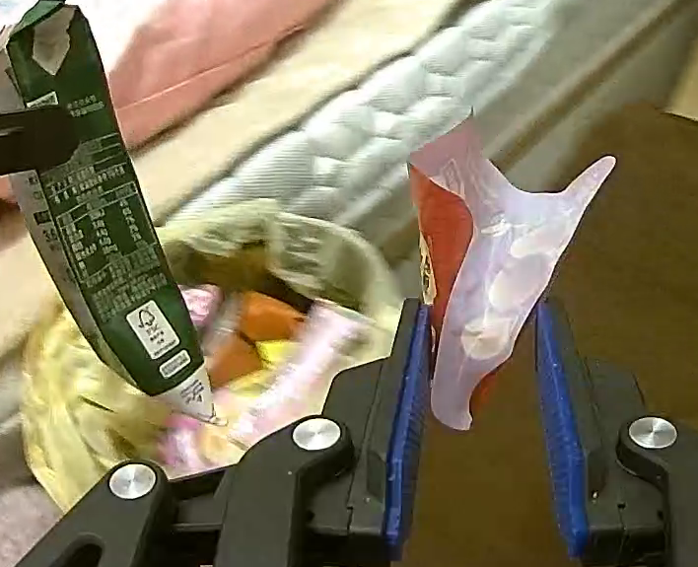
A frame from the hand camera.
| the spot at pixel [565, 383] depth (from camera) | 3.6 inches |
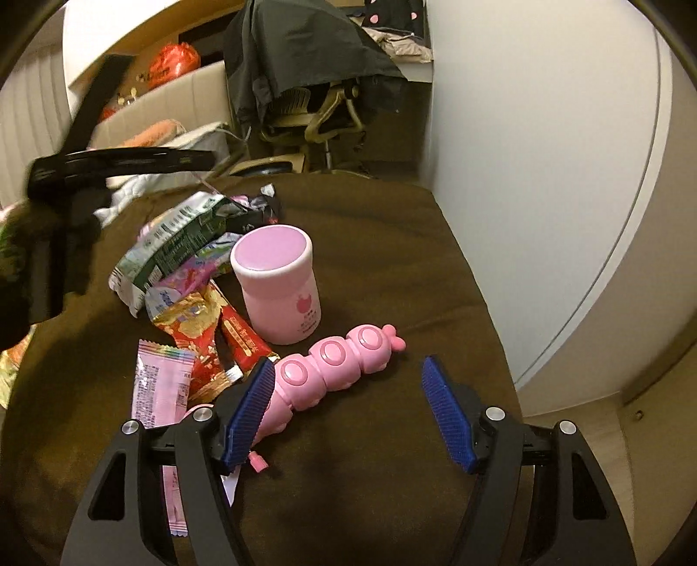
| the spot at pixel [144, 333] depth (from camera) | 7.0 inches |
